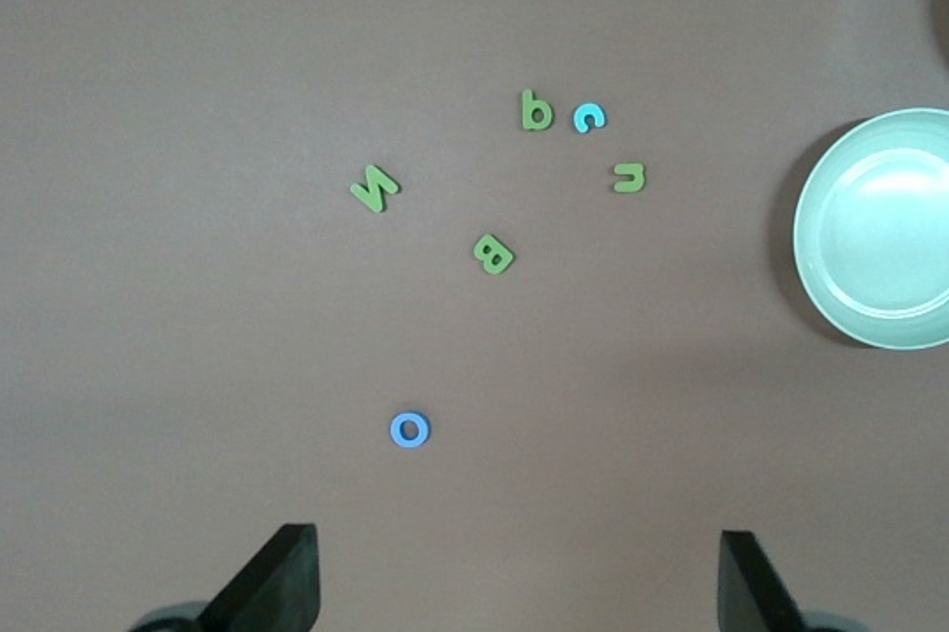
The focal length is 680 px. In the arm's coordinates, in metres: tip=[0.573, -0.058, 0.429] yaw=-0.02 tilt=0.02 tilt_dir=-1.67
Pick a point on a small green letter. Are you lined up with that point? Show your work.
Small green letter: pixel (495, 257)
Where the gripper would land: (551, 322)
Offset right in the image ≈ -0.046 m
Offset up in the image ≈ 0.057 m
Image right, in the arm's axes = (cos(yaw), sin(yaw)) = (cos(-0.02), sin(-0.02)) = (1.000, -0.020)
Image up, in the arm's axes = (-sin(yaw), cos(yaw)) = (0.020, 1.000)
Move = offset right · image right + offset up · image up = -0.046 · (1.000, -0.020) + 0.057 · (0.020, 1.000) = (-0.045, 0.058) m
New position = tip + move = (0.573, -0.058) + (-0.045, 0.058) = (0.528, 0.000) m
Length of the move = √((-0.045)² + 0.058²) = 0.073 m
Lined up (within 0.02 m)? 0.073 ≥ 0.02, so no
